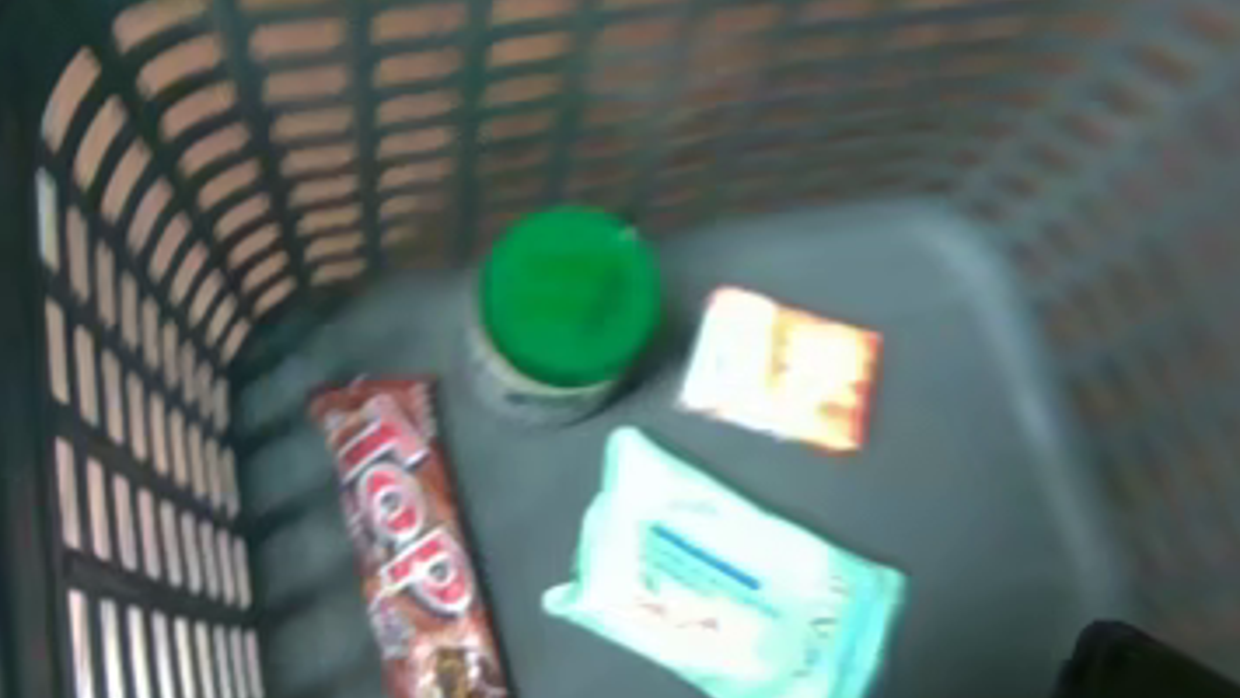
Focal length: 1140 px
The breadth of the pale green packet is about 2.9 inches.
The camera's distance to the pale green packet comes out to 17.5 inches.
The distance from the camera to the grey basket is 16.8 inches.
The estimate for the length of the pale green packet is 5.0 inches.
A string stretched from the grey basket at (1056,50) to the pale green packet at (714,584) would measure 9.5 inches.
